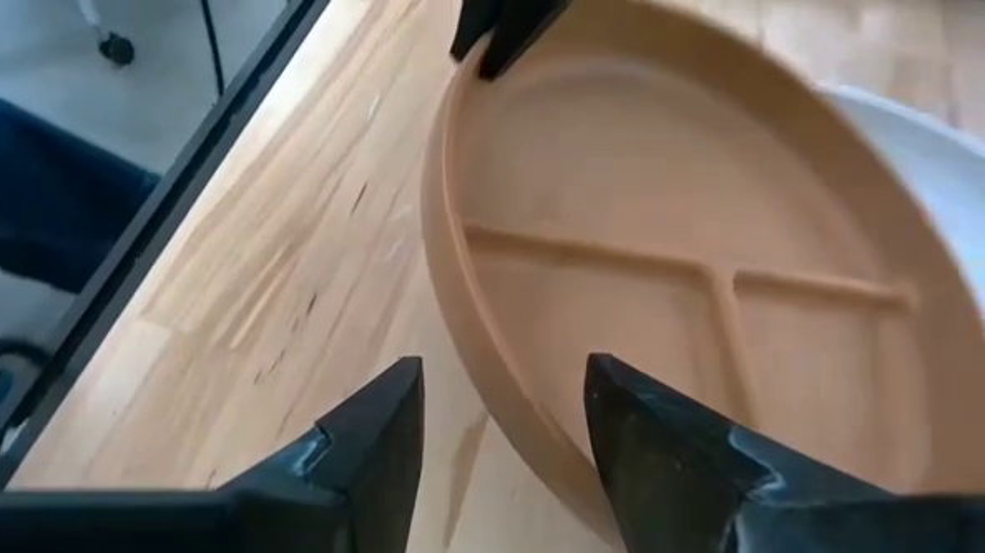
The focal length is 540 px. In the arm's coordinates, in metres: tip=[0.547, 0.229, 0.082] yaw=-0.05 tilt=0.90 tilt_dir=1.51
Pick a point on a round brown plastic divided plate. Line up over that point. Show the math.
Round brown plastic divided plate: pixel (703, 268)
Spot straight below the gripper: (506, 390)
Offset right in the image ~ 0.063 m
Offset up in the image ~ 0.049 m
Image right, in the arm's axes = (cos(yaw), sin(yaw)) = (cos(-0.05), sin(-0.05)) = (0.999, -0.050)
Image up, in the arm's axes = (-sin(yaw), cos(yaw)) = (0.050, 0.999)
Move = offset right * image right + offset up * image up = 0.063 * (0.999, -0.050) + 0.049 * (0.050, 0.999) = (0.065, 0.046) m
Goal = tip + move = (0.547, 0.229) + (0.065, 0.046) = (0.612, 0.275) m
Distance to move = sqrt(0.065**2 + 0.046**2) = 0.080 m
Lined up to begin with (within 0.02 m)? 0.080 >= 0.02, so no
